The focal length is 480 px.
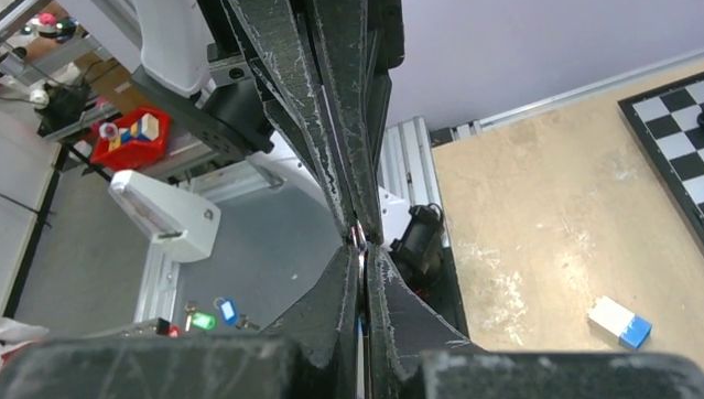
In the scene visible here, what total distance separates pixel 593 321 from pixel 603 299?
0.116 ft

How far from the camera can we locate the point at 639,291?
0.566 meters

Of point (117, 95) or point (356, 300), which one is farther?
point (117, 95)

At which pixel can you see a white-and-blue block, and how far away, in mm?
(619,322), 530 mm

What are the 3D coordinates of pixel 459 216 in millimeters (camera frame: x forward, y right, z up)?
(726, 165, -26)

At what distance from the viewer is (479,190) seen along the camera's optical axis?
28.94 inches

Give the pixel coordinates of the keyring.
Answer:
(365, 305)

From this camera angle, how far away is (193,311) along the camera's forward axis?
32.69 inches

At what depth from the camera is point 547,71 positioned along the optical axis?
30.48 inches

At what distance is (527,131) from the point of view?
754 millimetres

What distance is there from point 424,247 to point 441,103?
34.6cm

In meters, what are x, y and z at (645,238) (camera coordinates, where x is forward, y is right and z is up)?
(0.595, 0.375, -0.050)

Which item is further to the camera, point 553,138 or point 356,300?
point 553,138

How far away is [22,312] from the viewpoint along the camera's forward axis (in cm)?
234.1

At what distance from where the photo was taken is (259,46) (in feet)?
0.447

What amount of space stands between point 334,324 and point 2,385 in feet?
0.185

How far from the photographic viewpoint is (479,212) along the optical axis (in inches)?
28.16

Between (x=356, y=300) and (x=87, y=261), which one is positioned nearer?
(x=356, y=300)

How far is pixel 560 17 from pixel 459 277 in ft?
1.361
